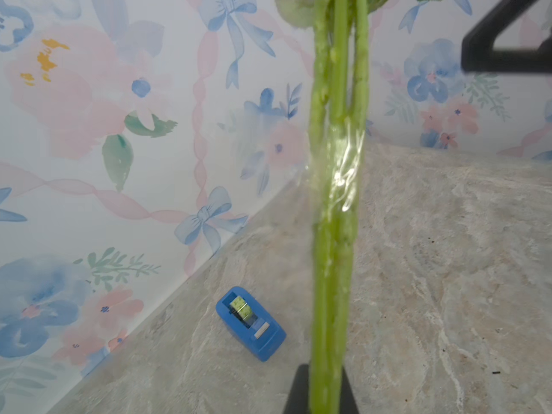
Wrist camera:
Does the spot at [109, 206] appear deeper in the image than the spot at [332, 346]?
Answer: yes
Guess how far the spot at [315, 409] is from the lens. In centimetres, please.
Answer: about 6.6cm
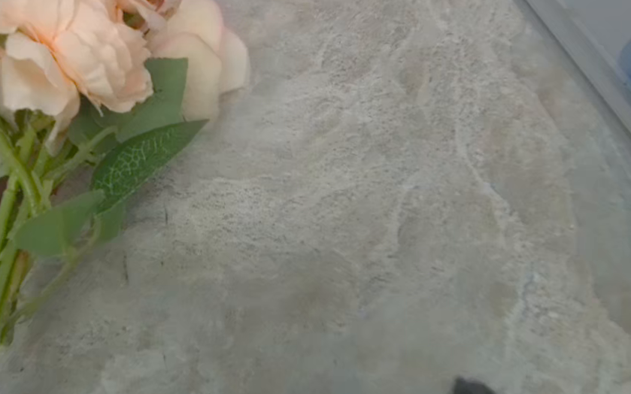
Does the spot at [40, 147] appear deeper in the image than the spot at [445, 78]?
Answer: no
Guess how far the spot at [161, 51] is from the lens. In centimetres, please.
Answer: about 21.8cm
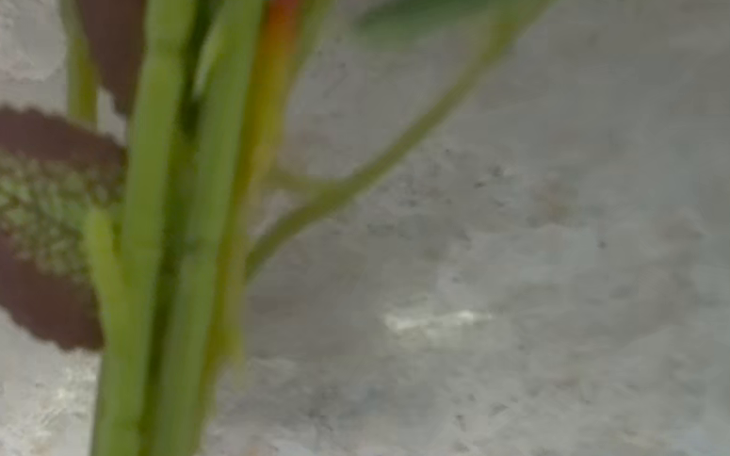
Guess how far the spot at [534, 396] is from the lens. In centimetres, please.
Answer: about 12.6cm
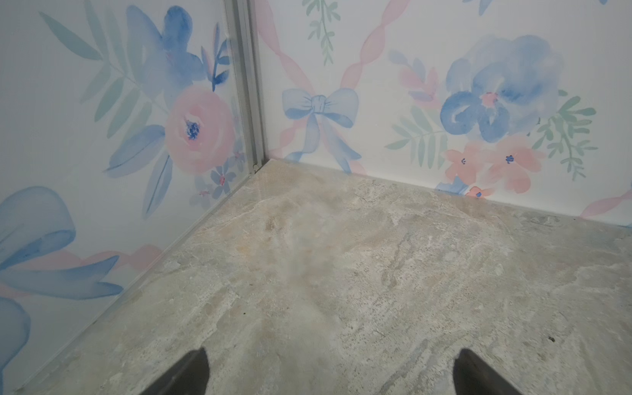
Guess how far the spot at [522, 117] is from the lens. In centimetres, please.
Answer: about 37.1cm
